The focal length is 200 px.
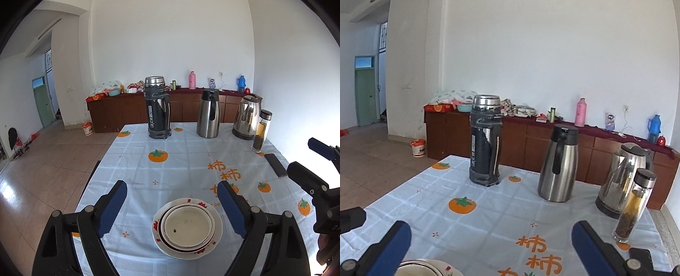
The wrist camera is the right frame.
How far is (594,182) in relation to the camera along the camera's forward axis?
7.366ft

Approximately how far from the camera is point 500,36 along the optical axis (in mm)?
2712

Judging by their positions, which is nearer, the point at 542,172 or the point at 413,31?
the point at 542,172

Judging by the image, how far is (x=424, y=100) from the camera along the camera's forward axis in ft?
10.621

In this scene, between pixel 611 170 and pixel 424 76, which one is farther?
pixel 424 76

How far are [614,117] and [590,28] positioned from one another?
4.078 feet

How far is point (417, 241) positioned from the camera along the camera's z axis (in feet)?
1.348

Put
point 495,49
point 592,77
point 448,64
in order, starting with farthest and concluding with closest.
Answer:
point 448,64 → point 495,49 → point 592,77

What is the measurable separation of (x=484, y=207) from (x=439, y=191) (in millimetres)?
183

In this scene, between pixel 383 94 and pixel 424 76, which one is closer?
pixel 424 76

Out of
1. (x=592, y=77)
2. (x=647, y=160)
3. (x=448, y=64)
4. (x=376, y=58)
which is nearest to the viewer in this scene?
(x=647, y=160)

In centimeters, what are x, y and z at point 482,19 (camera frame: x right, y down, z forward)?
(-37.5, -189.4, 273.7)

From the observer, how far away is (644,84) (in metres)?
2.160

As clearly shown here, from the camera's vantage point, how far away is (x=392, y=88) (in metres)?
3.547

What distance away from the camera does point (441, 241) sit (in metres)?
0.428

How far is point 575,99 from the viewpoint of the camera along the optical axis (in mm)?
2542

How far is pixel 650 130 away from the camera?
2.134 meters

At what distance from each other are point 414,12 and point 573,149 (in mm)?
4058

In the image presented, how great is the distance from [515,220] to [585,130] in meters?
1.991

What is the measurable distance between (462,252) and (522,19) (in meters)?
2.971

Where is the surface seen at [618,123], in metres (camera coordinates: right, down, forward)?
(1.446, -0.229, 2.382)

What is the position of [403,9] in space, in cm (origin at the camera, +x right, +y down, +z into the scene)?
(-209.0, -281.5, 309.9)

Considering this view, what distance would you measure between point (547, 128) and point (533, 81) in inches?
30.48
